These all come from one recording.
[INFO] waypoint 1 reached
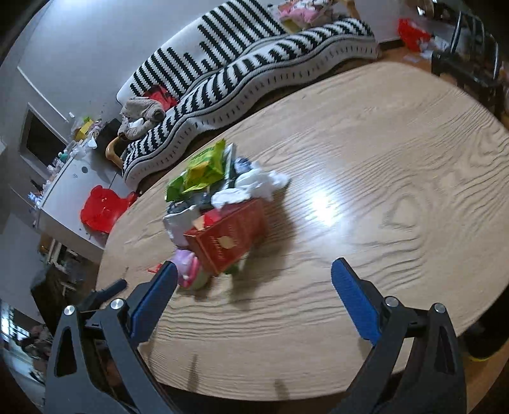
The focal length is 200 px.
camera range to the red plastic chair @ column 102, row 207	110.4 centimeters
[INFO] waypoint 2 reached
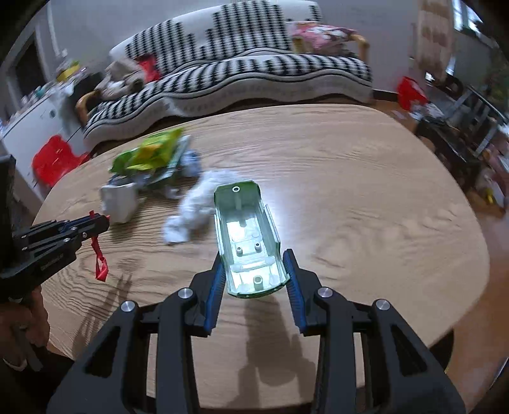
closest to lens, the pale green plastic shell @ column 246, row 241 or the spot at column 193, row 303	The spot at column 193, row 303
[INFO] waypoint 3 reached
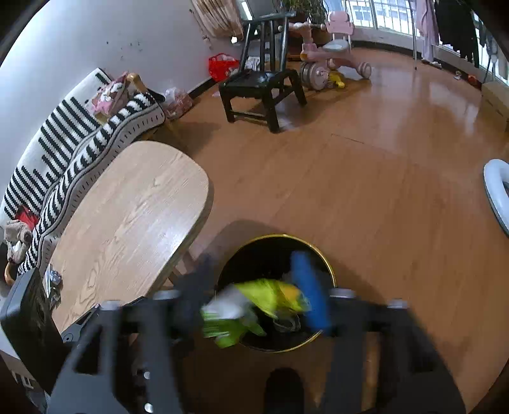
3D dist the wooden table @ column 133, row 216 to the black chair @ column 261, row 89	84.0 centimeters
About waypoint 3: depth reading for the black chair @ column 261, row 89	83.5 centimeters
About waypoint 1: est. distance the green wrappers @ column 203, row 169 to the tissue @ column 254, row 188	11.6 centimeters
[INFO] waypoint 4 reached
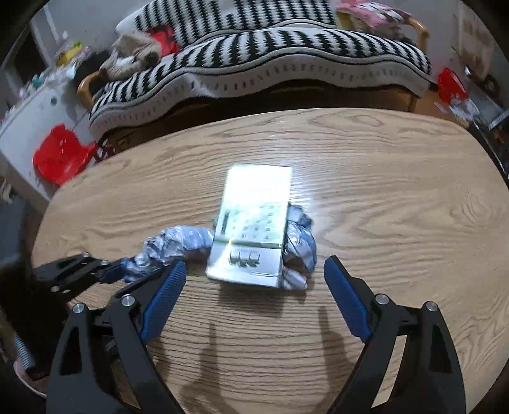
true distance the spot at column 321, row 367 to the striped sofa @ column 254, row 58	74.3 centimeters
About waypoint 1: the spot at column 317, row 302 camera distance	17.2 centimeters
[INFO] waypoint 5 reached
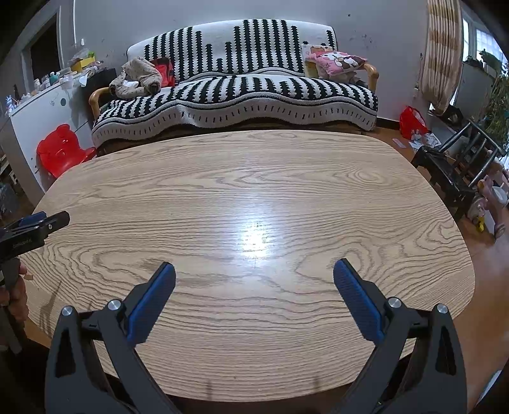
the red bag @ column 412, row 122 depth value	138.4 centimeters
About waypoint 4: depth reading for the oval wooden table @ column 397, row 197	17.1 centimeters
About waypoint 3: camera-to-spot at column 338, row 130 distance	87.5 centimeters
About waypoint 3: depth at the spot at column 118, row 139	80.0 centimeters
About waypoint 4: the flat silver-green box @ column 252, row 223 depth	14.4 centimeters
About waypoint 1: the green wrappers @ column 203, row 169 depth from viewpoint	28.2 centimeters
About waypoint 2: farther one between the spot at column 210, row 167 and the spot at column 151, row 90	The spot at column 151, row 90
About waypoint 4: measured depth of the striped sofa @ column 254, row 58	50.9 centimeters
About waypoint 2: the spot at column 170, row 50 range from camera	90.3 centimeters
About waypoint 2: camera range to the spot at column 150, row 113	75.0 centimeters
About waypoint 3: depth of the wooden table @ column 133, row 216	30.1 centimeters
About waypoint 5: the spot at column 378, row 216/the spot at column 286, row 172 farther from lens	The spot at column 286, row 172
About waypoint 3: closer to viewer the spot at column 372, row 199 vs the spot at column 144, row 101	The spot at column 372, row 199
